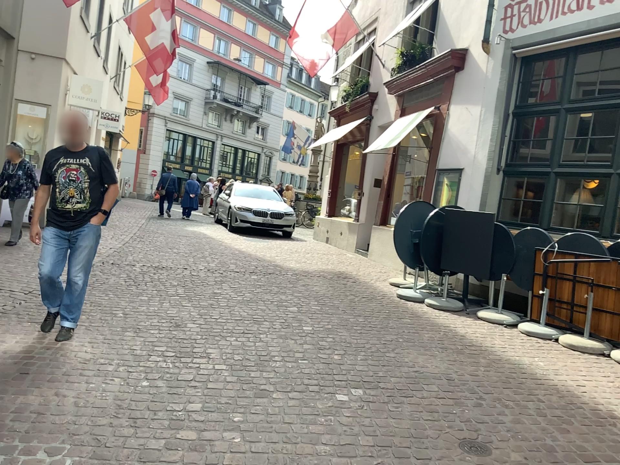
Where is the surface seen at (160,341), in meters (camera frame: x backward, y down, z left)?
(-4.04, 0.85, 1.14)

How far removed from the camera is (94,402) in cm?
291

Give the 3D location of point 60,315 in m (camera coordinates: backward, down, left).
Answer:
(-4.02, 0.64, 1.90)

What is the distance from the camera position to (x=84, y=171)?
3.81 meters

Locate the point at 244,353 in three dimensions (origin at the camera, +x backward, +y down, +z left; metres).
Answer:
(-3.93, 0.92, 0.46)

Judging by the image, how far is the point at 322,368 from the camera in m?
3.75

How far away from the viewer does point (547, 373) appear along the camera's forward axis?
409 cm

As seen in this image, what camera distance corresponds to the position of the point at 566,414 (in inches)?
130

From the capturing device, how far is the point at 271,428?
2.77 meters

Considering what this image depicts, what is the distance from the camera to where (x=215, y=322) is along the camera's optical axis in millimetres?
4715

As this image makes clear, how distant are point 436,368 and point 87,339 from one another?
8.76 feet

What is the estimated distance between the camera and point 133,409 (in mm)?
2869

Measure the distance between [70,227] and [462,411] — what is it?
3025mm

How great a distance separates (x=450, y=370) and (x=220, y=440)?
2024mm

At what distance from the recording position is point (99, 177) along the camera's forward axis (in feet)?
12.8

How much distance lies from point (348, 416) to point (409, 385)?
725mm
